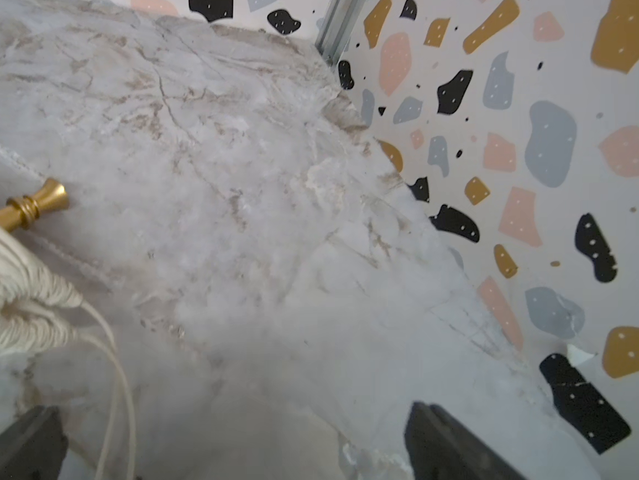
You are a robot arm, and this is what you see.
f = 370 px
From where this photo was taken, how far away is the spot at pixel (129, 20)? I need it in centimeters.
34.0 cm
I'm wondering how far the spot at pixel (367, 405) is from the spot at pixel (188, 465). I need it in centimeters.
9.6 cm
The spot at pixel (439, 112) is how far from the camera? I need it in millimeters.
405 mm
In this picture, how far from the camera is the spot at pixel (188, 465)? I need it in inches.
6.0 in
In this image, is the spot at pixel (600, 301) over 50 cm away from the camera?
No
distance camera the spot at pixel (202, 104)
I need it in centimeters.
30.4 cm
